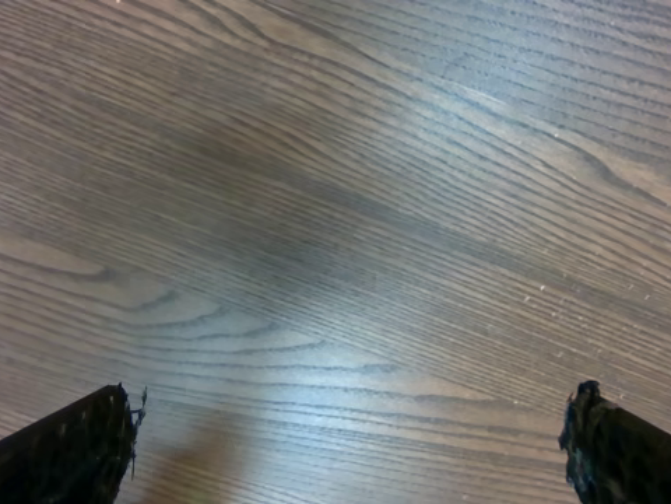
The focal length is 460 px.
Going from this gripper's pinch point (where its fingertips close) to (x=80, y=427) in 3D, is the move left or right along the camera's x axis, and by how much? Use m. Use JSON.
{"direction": "left", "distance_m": 0.048}

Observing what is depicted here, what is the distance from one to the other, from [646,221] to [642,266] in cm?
2.7

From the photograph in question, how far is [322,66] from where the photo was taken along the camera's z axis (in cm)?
23.1

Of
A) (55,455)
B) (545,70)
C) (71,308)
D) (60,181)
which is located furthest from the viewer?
(71,308)

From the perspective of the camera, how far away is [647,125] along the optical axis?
23.4 centimetres

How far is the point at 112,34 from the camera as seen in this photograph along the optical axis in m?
0.23

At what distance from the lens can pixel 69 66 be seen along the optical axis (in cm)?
23.6

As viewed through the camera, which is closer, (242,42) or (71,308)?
(242,42)

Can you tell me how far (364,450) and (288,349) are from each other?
90 millimetres

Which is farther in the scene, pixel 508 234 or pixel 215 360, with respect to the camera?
pixel 215 360

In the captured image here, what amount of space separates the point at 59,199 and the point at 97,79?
70 mm

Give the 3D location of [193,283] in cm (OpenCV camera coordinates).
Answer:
(-8.3, 1.8, 27.0)

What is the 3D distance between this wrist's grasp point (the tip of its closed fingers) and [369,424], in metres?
0.22

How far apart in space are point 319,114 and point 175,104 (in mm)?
75

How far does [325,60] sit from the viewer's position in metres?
0.23

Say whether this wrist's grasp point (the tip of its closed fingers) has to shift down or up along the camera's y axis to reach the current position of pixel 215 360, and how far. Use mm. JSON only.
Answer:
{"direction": "down", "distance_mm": 34}

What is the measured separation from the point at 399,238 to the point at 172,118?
5.42 inches

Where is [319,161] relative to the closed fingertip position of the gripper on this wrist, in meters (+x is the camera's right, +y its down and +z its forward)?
(-0.012, -0.083, 0.151)

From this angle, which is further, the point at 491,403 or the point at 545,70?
the point at 491,403

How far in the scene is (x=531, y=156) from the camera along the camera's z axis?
24.1 centimetres

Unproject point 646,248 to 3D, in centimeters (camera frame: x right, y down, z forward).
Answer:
(18.1, -0.2, 25.4)

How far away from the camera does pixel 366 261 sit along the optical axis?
26.2 centimetres

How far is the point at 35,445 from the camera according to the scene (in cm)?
7.1

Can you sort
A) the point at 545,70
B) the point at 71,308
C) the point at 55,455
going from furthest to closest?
the point at 71,308, the point at 545,70, the point at 55,455

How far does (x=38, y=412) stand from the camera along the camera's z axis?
30.2cm

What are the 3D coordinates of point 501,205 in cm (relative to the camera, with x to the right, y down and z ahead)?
(9.3, -2.6, 25.0)

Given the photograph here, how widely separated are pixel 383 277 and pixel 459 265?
4.4 cm
